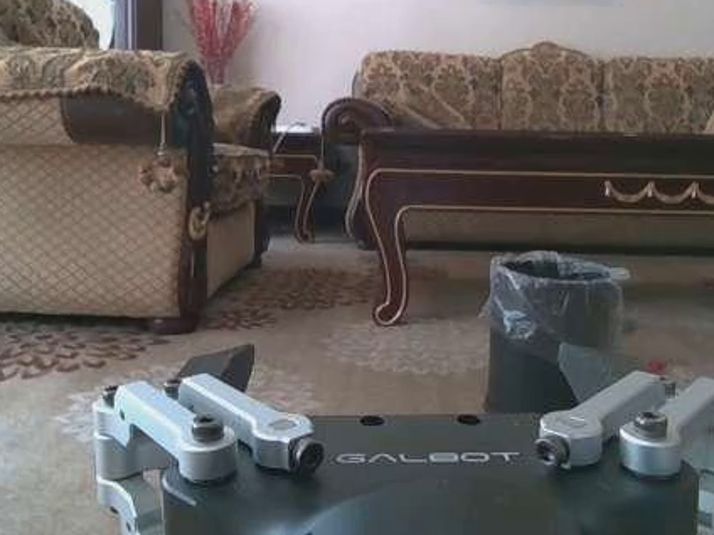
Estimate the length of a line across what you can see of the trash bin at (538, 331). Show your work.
Physical size ~ 21.7 cm
Opposite edges: (490, 331), (620, 331)
Apparent size = 620 - 490 = 130 px
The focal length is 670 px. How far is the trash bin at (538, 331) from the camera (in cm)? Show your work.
Depth = focal length * physical size / apparent size = 670 * 21.7 / 130 = 111.8 cm
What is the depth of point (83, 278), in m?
1.55
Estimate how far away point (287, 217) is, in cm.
358.4
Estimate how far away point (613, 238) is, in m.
2.86
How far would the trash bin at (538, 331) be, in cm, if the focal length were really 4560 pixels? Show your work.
Depth = focal length * physical size / apparent size = 4560 * 21.7 / 130 = 761.2 cm
